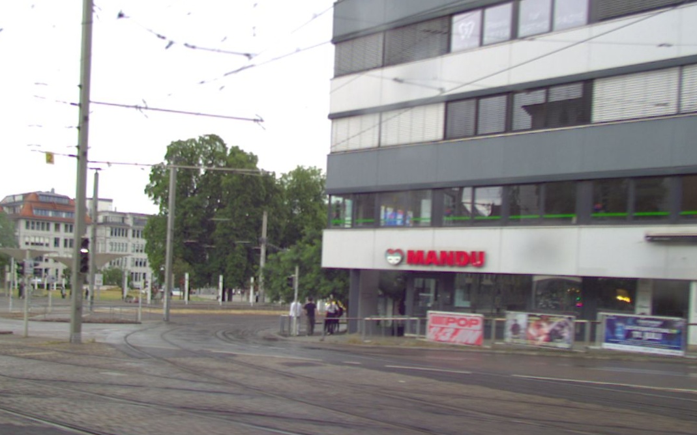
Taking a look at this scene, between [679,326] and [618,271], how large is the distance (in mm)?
3960

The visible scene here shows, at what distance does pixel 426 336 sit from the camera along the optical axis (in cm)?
2093

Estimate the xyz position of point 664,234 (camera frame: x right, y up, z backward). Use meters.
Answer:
(9.00, -0.56, -20.11)

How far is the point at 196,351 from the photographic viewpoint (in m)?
17.0

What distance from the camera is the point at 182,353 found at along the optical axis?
52.7 ft

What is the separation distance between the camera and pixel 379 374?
11825mm

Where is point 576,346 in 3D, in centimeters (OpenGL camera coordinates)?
(631, -355, -1885)

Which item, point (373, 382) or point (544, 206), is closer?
point (373, 382)

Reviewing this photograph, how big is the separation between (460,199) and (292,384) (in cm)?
1720

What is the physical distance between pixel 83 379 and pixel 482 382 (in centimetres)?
644

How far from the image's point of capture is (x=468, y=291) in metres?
25.0

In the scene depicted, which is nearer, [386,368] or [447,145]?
[386,368]

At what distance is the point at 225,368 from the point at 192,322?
3826cm

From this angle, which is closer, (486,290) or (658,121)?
(658,121)

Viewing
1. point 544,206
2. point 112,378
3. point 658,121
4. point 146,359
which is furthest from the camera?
point 544,206

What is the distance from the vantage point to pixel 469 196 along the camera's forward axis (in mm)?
26881

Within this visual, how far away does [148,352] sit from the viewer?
53.8 feet

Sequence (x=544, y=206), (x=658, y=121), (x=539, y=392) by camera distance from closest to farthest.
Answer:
(x=539, y=392)
(x=658, y=121)
(x=544, y=206)

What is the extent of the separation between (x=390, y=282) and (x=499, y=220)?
12.3 metres

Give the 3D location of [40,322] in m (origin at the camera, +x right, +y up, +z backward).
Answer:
(-20.12, -6.56, -40.15)

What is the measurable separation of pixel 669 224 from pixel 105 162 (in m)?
17.1

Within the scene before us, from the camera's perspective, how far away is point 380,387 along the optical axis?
9.92 m

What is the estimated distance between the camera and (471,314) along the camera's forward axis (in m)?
20.0
